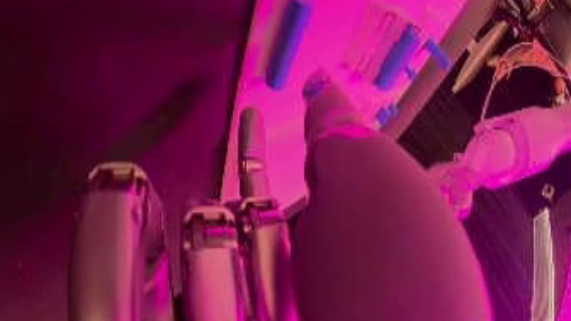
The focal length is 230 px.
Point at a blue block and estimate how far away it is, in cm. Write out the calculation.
Location: (296, 12)
Edge pixels: (272, 86), (300, 1)
Size in the image = sqrt((300 - 272)^2 + (86 - 1)^2) = 89 px
True size: about 4.6 cm
Depth = focal length * true size / size in the image = 230 * 4.6 / 89 = 11.9 cm
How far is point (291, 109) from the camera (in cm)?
20.1
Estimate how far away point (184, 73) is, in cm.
11.8
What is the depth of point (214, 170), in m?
0.202
